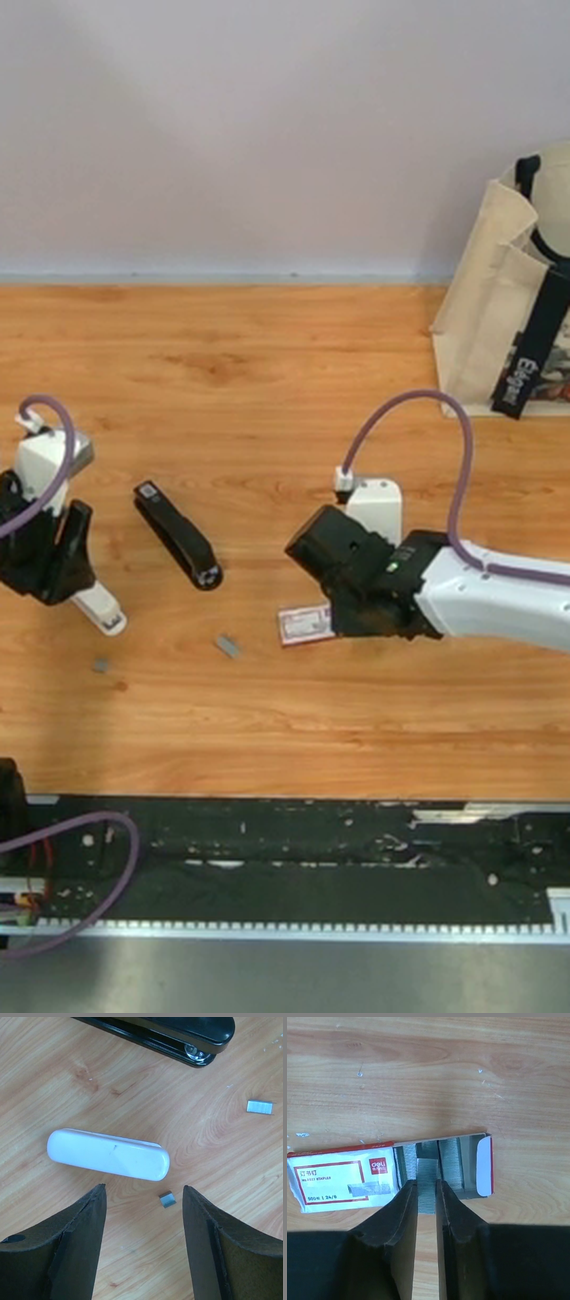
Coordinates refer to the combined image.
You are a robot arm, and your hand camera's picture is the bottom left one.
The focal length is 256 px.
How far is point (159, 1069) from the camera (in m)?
0.251
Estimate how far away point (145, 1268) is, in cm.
28.5
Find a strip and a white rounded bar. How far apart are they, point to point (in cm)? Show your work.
Strip: pixel (259, 1106), depth ≈ 27.1 cm
White rounded bar: pixel (108, 1153), depth ≈ 21.0 cm
Gap across the image ≈ 16.1 cm
Depth gap = 27.1 - 21.0 = 6.1 cm
Total distance = √(gap across the image² + depth gap²) = √(16.1² + 6.1²) = 17.2 cm
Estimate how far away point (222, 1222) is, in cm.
9.2
